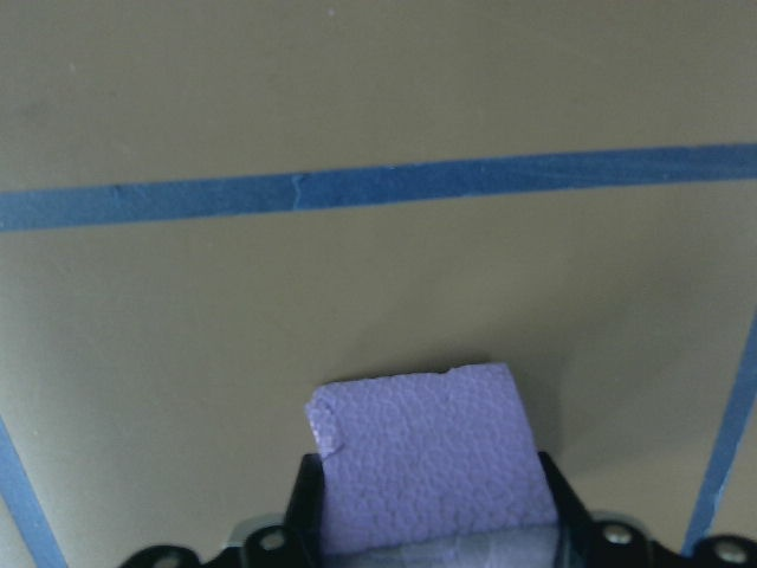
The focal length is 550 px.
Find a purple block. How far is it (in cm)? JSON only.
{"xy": [429, 456], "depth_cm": 13.8}
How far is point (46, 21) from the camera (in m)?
0.119
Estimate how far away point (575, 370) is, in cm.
17.6
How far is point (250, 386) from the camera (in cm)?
16.6
